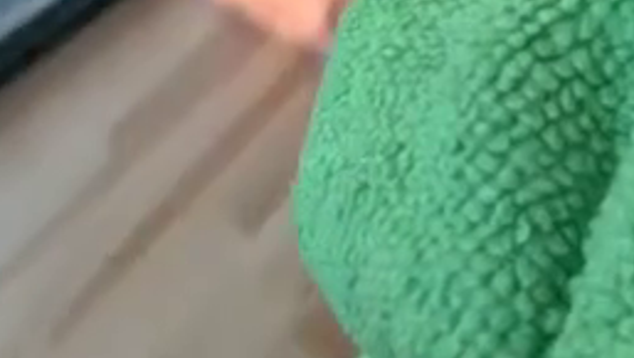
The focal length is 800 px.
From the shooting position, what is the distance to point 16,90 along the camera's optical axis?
539 millimetres

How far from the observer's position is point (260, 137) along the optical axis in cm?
52.9

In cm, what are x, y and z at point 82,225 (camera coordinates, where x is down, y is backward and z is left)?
(2.8, -48.1, 12.9)

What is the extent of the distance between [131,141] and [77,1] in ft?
0.39

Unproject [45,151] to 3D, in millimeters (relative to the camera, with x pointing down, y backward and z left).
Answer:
(-15, -511, 157)

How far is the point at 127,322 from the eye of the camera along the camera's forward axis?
0.45 meters

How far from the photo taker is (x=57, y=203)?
1.606ft

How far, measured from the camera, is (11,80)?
542 millimetres

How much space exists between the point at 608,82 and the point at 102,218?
43.7 cm

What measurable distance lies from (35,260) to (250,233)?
0.377 feet

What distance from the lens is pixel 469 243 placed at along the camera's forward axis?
0.244ft

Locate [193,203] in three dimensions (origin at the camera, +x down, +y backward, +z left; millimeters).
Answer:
(15, -495, 71)

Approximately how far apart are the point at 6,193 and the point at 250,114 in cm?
15.0

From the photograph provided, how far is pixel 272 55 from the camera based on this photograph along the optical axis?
1.883ft

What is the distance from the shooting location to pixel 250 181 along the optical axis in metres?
0.51

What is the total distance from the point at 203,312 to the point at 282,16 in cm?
22.3

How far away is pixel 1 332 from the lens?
0.44 m

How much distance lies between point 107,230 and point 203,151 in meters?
0.08
